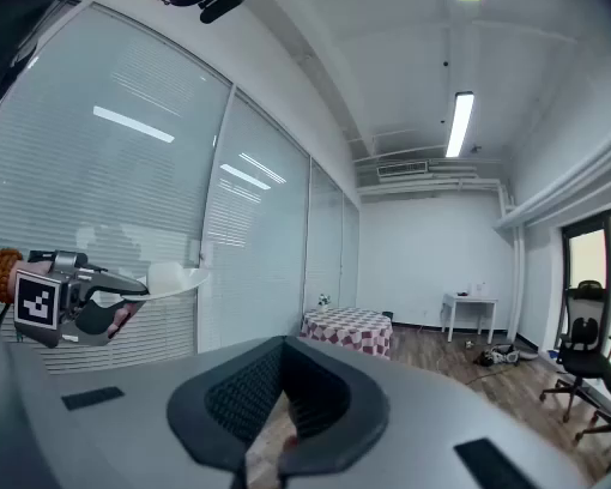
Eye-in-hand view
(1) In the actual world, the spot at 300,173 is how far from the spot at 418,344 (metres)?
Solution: 3.02 m
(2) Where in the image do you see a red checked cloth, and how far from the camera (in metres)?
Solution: 345,330, 1.26 m
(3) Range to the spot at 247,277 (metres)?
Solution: 1.14 m
